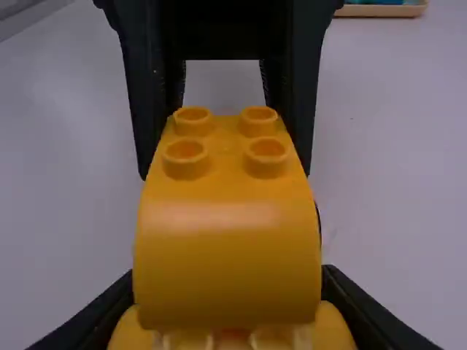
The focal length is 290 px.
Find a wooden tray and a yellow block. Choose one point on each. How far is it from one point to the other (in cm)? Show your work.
Wooden tray: pixel (409, 11), depth ≈ 36.2 cm
Yellow block: pixel (228, 257), depth ≈ 5.2 cm
Offset in the image plane ≈ 32.0 cm
Depth offset = 36.2 − 5.2 = 31.0 cm
Total distance = √(offset in the image plane² + depth offset²) = √(32.0² + 31.0²) = 44.6 cm
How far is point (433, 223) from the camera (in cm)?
12.8
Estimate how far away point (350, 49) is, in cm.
28.7
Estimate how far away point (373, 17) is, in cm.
37.1
